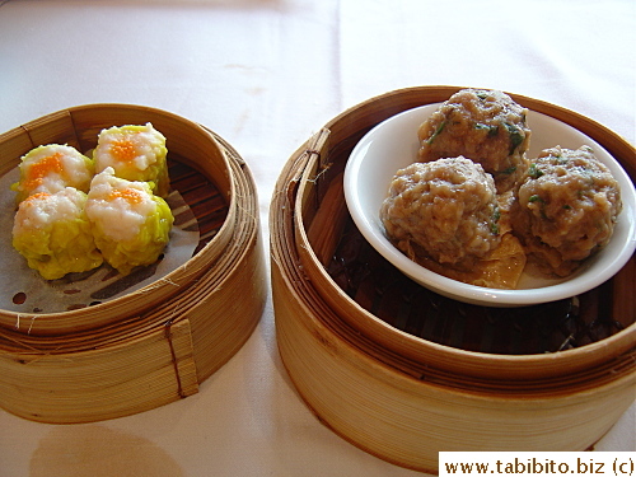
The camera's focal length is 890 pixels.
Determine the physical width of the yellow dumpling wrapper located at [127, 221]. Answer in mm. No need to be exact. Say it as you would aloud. thirty-three millimetres
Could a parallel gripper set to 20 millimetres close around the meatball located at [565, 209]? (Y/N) N
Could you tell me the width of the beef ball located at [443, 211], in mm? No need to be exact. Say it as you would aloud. forty-three millimetres
